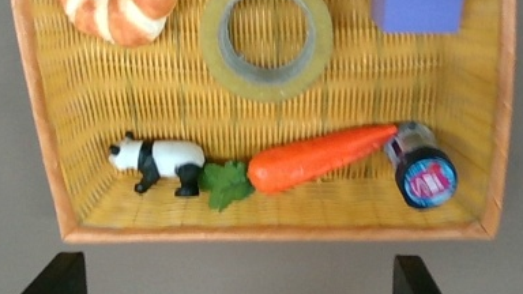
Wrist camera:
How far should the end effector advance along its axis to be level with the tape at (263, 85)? 28.8 cm
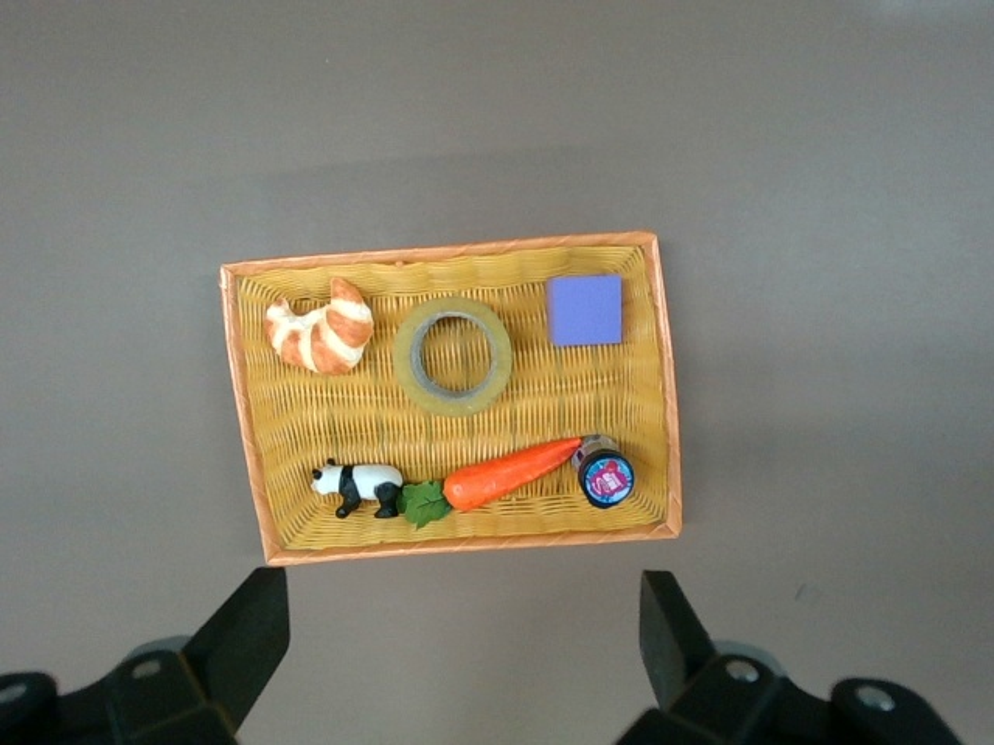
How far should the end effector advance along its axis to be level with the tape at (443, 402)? 40.2 cm
